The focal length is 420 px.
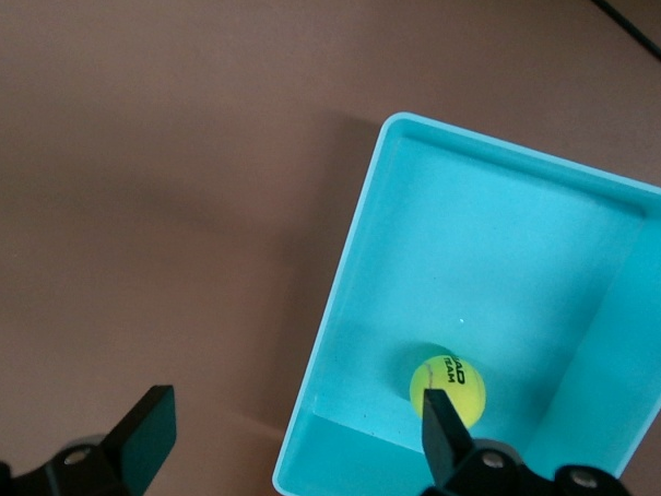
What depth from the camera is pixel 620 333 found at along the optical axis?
34.0cm

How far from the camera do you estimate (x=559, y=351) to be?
0.389m

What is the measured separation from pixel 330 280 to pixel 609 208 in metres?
0.248

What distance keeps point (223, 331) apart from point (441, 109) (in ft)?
0.977

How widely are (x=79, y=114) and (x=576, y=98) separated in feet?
1.442

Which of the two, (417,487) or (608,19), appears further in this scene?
(417,487)

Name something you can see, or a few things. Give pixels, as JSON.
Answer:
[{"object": "ball", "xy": [448, 386]}]

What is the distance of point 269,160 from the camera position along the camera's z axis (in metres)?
0.382

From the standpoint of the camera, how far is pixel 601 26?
0.319m

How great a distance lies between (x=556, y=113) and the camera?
33.8cm

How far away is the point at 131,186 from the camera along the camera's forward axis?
0.408m

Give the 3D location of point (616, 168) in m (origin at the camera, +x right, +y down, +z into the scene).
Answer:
(0.234, -0.065, 0.342)

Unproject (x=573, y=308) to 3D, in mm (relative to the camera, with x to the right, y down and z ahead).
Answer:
(218, 54, 378)

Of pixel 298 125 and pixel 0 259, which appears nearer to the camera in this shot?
pixel 298 125

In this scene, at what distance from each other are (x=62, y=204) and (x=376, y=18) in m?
0.350

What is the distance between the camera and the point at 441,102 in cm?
34.8

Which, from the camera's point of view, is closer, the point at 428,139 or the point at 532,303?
the point at 428,139

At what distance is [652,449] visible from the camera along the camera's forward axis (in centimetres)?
39.7
